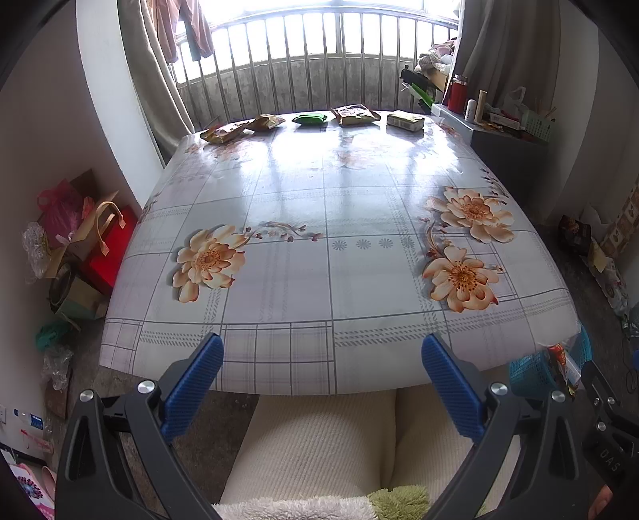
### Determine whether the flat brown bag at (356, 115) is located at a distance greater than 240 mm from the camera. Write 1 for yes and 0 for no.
1

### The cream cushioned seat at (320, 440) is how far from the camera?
around 165 mm

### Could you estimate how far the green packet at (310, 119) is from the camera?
around 483 mm

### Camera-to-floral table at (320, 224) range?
around 281 mm

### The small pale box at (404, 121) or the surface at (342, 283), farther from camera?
the small pale box at (404, 121)

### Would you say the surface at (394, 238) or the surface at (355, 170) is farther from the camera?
the surface at (355, 170)

